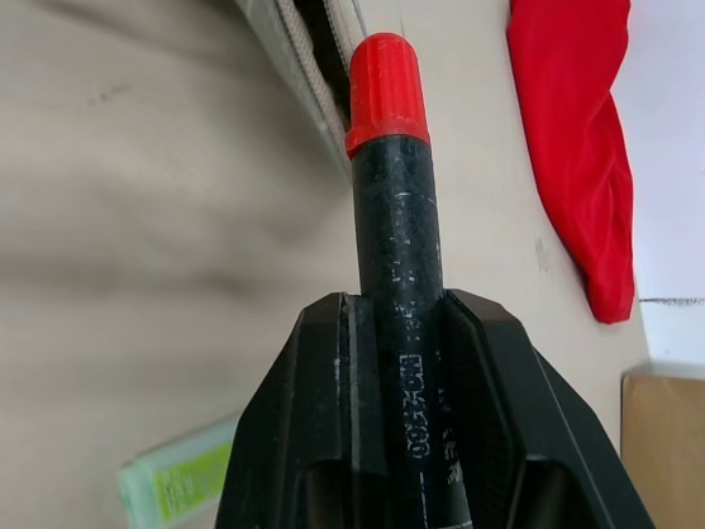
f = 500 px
[request] Which is at less depth: point (642, 284) or point (98, 89)?
[reply] point (98, 89)
[request] Which is closest to the camera between point (137, 410) and point (160, 36)?
[reply] point (137, 410)
[request] Of point (567, 290) and point (143, 462), which lies nearer to the camera?
[reply] point (143, 462)
[request] So how far is point (160, 36) from point (642, 284)? Measure in cm.
[reply] 61
[request] What is the distance between the camera and point (141, 219)? Measure in cm.
[reply] 17
[request] If you stretched a string from point (141, 219) straight to point (98, 89), how long would it be? Measure in cm.
[reply] 5
